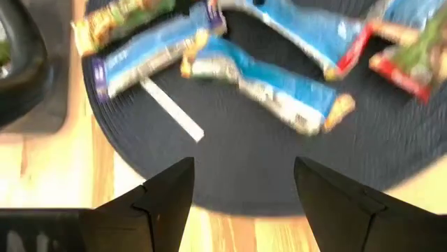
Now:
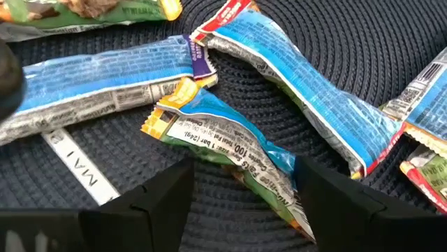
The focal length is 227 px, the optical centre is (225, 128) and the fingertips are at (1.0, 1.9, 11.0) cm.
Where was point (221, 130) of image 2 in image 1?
[219, 62]
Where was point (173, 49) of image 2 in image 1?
[197, 15]
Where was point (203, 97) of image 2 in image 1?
[211, 42]
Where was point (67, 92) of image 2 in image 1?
[143, 56]
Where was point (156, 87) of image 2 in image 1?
[188, 40]
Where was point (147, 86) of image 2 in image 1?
[183, 41]
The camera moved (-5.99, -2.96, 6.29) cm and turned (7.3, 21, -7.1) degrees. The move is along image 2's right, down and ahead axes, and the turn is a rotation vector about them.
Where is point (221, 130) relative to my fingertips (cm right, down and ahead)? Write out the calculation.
Match in image 1: (219, 62)
Lens distortion: small
Without the rotation = (219, 62) rotated by (-7.3, -21, 7.1) degrees = (140, 83)
Shift in x = 140 - 221 = -81 px
Pixels from centre = 140 - 225 = -85 px
Depth = (focal length * move right - pixels from centre * move ahead) / shift = (227 * (-5.99) - (-85) * 6.29) / (-81) = (-1359.73 - (-534.65)) / (-81) = -825.08 / (-81) = 10.2 cm
Right of the camera = (x - centre x) * depth / focal length = (221 - 225) * 10.2 / 227 = -0.2 cm
Down from the camera = (y - centre y) * depth / focal length = (130 - 128) * 10.2 / 227 = 0.1 cm
From the fingertips = (right, down, depth) - fingertips = (-0.2, 0.1, 10.2) - (1.0, 1.9, 11.0) = (-1.2, -1.8, -0.8) cm
Would the fingertips close on that exact spot? no
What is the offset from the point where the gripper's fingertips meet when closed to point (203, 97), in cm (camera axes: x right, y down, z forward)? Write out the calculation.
Match in image 1: (211, 42)
Lens distortion: small
Without the rotation = (211, 42) rotated by (-7.3, -21, 7.1) degrees = (134, 62)
Shift in x = 134 - 203 = -69 px
Pixels from centre = 134 - 225 = -91 px
Depth = (focal length * move right - pixels from centre * move ahead) / shift = (227 * (-5.99) - (-91) * 6.29) / (-69) = (-1359.73 - (-572.39)) / (-69) = -787.34 / (-69) = 11.4 cm
Right of the camera = (x - centre x) * depth / focal length = (203 - 225) * 11.4 / 227 = -1.1 cm
Down from the camera = (y - centre y) * depth / focal length = (97 - 128) * 11.4 / 227 = -1.6 cm
From the fingertips = (right, down, depth) - fingertips = (-1.1, -1.6, 11.4) - (1.0, 1.9, 11.0) = (-2.1, -3.5, 0.4) cm
Would the fingertips close on that exact spot? no
